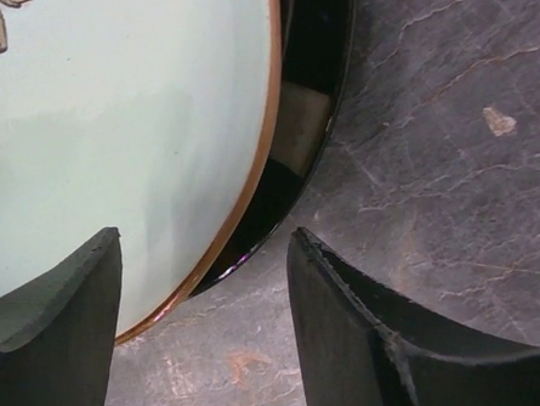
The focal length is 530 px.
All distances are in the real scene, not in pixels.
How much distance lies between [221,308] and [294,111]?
0.293 feet

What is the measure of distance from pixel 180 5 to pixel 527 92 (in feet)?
0.349

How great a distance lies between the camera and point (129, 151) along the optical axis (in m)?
0.175

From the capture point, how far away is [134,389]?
0.234m

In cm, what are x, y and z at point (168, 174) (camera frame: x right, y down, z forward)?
(-3.3, -0.9, 16.7)

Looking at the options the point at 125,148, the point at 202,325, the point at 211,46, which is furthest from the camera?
the point at 202,325

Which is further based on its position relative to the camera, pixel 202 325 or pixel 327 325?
pixel 202 325

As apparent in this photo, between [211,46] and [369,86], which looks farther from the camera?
[369,86]

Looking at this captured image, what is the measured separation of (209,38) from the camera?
15.6 cm

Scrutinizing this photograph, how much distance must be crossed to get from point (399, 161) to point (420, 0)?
5.1cm

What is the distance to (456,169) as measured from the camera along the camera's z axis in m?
0.168

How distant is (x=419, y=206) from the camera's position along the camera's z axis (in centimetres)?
17.4

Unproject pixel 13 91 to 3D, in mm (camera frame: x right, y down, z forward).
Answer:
(-102, -44, 197)

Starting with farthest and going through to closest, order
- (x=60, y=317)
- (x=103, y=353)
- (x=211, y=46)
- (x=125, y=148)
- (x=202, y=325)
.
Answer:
(x=202, y=325) → (x=125, y=148) → (x=211, y=46) → (x=103, y=353) → (x=60, y=317)

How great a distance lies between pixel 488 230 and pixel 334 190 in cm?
4.9

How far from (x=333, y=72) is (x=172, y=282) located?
79 mm

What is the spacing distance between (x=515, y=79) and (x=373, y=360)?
0.381 ft

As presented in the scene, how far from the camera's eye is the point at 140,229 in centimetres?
17.1

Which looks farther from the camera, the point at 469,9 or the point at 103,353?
the point at 469,9

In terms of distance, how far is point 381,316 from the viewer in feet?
0.287

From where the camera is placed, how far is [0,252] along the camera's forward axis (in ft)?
0.632

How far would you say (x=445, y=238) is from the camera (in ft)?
0.561

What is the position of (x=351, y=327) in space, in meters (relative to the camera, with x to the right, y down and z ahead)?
(0.013, 0.020, 0.086)
